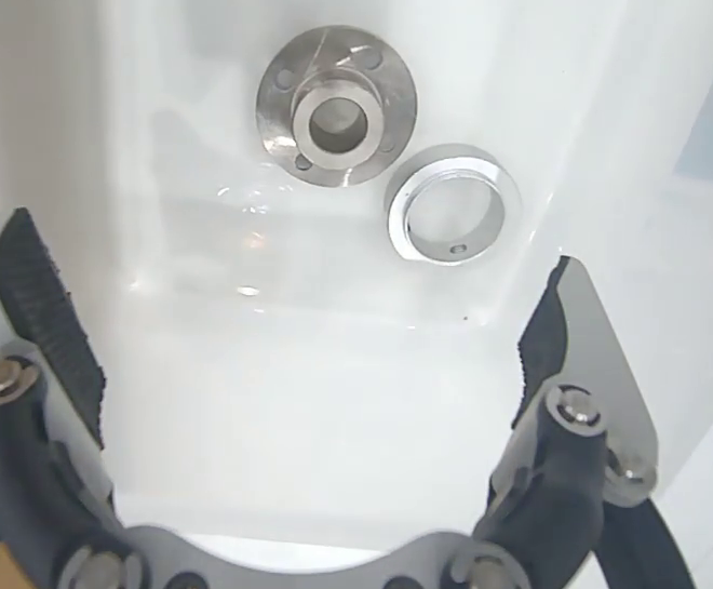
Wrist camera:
<question>From this vantage point, how far off is the flanged hub at (336, 120) (inches)?</question>
<answer>6.7 inches</answer>
<question>Distance of point (351, 64) from the lens (inches)?</question>
<answer>6.4 inches</answer>
<question>Determine whether point (653, 131) is positioned at a distance of less than 6 inches from the camera.</question>
<answer>no</answer>
<question>the depth at point (101, 319) (inches)?</question>
<answer>8.3 inches</answer>
<question>Please report the distance between the lens and point (71, 552). Answer in inches.</question>
<answer>2.4 inches</answer>
<question>How far do you reckon point (23, 192) is from point (653, 131) (inches)?</question>
<answer>8.1 inches</answer>
